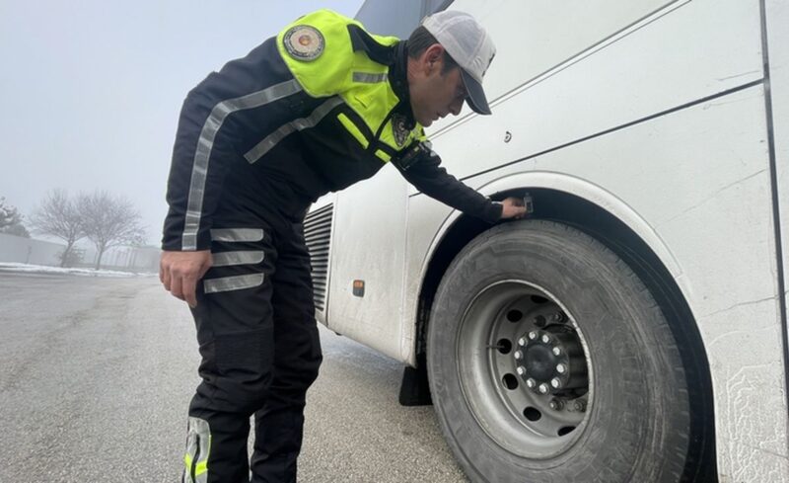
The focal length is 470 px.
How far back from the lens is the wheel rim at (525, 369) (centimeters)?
It's about 148.2 centimeters away.
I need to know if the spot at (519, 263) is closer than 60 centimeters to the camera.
nope
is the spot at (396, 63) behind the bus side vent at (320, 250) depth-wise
nope
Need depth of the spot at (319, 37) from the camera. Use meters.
The spot at (319, 37) sits about 1.212 meters away.
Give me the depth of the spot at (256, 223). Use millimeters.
Roughly 1298 millimeters from the viewpoint.
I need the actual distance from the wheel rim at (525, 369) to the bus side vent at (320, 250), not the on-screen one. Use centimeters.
It comes to 176.0 centimeters.
